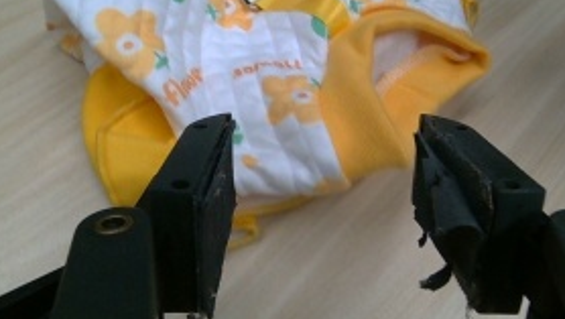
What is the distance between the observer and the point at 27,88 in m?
0.197

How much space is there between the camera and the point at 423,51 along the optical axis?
0.210 metres

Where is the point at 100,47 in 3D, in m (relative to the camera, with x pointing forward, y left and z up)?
(0.166, 0.069, 0.043)

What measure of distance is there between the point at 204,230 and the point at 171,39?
0.124m

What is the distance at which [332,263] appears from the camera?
176 millimetres

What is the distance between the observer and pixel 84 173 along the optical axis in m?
0.180

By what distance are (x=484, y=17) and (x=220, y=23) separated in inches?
6.86

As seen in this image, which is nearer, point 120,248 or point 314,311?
point 120,248

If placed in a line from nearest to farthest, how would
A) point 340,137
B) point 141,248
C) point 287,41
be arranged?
point 141,248
point 340,137
point 287,41

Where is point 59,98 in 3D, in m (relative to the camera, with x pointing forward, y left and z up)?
(0.196, 0.099, 0.027)

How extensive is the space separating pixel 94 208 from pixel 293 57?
0.100m

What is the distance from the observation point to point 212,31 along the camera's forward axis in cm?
19.4

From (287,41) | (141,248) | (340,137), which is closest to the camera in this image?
(141,248)

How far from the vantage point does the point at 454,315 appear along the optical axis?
17.2 centimetres

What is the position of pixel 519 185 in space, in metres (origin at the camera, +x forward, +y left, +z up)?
(0.074, -0.040, -0.004)

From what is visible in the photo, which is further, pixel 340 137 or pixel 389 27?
pixel 389 27

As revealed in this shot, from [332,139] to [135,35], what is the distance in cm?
8.7

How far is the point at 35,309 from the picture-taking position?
0.069 meters

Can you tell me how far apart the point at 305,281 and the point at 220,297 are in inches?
1.27

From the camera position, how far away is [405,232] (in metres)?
0.187

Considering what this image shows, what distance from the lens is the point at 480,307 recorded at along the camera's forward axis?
0.079 m

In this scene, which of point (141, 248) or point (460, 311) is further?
point (460, 311)

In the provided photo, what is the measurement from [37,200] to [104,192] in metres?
0.024
